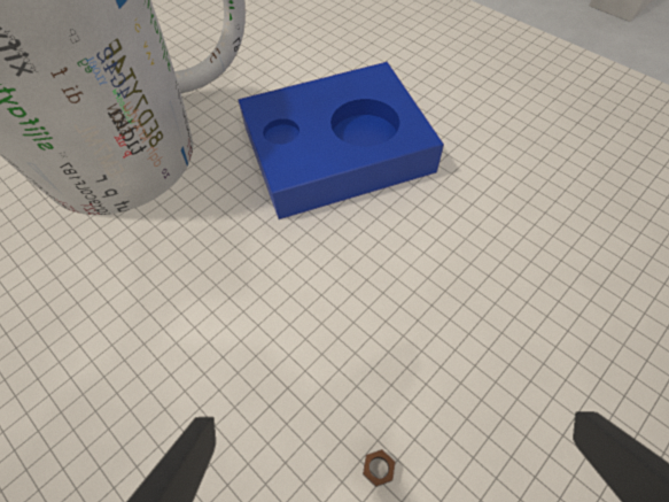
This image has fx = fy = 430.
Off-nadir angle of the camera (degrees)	33
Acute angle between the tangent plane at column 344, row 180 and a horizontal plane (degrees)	90
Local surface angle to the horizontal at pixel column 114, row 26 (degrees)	89
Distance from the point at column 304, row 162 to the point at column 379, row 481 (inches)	5
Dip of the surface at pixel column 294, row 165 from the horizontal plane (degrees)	0
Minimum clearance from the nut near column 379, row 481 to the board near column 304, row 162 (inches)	4
